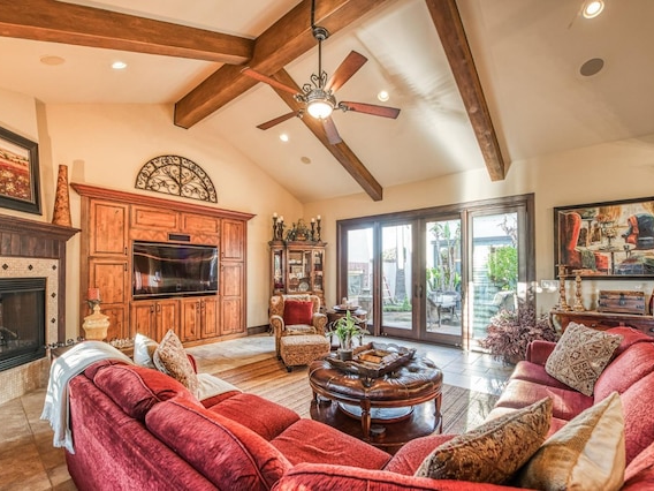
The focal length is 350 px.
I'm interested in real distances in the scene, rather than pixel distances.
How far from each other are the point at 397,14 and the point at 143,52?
2.61m

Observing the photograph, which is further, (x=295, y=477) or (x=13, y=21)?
(x=13, y=21)

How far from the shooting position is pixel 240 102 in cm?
541

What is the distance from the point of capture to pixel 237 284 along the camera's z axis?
259 inches

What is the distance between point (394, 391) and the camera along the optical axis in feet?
8.16

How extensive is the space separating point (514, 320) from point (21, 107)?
6.66m

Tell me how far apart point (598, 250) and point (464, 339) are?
2238 millimetres

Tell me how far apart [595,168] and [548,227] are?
3.03 ft

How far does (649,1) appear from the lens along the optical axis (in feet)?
10.0

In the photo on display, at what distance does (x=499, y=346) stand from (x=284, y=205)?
16.3ft

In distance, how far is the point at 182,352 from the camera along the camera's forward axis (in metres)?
2.37

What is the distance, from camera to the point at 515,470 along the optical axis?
103cm

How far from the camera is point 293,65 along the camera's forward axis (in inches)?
177

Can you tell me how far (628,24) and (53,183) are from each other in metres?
6.46

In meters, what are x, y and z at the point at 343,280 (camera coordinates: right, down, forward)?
(0.35, 0.75, 7.45)

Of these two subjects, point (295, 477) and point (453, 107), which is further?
point (453, 107)

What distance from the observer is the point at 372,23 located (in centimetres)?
368

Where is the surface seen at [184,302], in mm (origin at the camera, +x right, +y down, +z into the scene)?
(-2400, 958, 5732)

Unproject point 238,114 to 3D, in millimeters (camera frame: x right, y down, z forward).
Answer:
(-1482, -2188, 5733)

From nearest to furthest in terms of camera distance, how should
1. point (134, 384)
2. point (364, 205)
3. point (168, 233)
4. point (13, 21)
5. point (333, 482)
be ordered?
point (333, 482) → point (134, 384) → point (13, 21) → point (168, 233) → point (364, 205)

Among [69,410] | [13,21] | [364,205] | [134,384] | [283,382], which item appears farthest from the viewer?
[364,205]

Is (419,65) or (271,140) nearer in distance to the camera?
(419,65)

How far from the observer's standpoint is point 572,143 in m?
4.75
